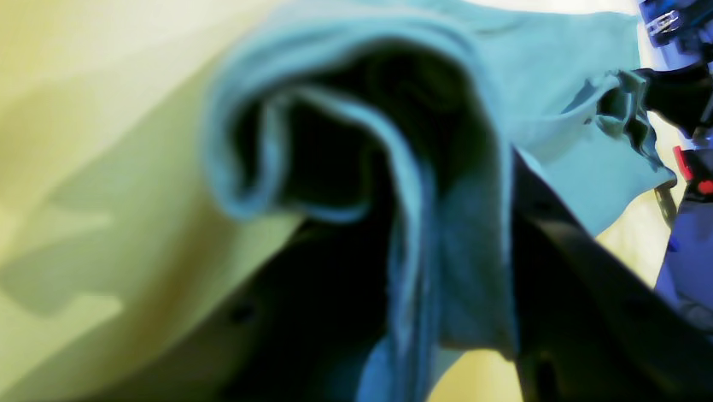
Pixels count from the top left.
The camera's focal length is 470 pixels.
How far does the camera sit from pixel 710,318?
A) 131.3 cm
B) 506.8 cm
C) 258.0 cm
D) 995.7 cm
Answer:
A
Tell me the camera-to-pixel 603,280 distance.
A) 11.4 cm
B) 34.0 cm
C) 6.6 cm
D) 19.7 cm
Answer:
C
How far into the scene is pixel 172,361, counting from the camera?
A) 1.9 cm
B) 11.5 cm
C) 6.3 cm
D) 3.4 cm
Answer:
C
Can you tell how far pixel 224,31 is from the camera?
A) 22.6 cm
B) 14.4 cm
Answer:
B
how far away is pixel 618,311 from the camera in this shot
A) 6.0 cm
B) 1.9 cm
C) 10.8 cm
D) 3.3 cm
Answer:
A
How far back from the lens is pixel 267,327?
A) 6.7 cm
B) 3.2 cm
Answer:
A
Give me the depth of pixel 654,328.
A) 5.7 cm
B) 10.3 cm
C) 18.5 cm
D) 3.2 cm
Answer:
A
